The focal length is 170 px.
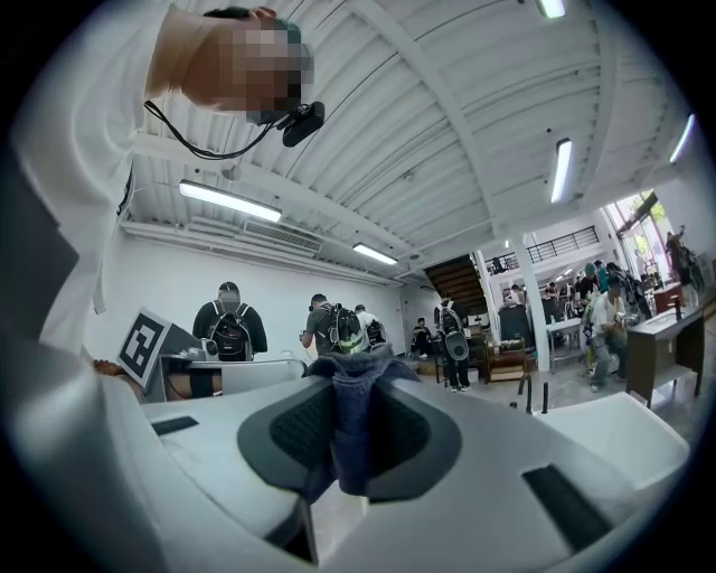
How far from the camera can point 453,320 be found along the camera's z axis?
2.223 m

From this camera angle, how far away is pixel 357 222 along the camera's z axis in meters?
2.320

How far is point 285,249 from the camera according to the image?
8.867ft

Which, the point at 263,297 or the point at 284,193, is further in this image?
the point at 263,297

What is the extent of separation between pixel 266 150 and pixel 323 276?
272.7 cm

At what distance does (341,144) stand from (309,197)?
0.708 m

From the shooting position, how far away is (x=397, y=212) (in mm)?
2316

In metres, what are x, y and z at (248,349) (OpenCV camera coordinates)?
(-0.727, 0.457, 0.980)

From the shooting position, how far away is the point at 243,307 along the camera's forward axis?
1.151 meters

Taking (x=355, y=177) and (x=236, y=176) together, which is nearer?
(x=236, y=176)

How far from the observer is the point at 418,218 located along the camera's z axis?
8.114 feet

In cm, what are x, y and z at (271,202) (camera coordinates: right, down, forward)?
(-110.0, -102.9, 191.8)

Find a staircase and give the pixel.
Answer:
(462, 278)

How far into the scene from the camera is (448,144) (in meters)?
1.282

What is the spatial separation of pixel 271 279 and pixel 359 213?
1.935m

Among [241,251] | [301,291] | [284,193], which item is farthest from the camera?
[301,291]

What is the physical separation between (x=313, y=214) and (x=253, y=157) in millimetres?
1107

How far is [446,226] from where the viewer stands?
8.765 ft
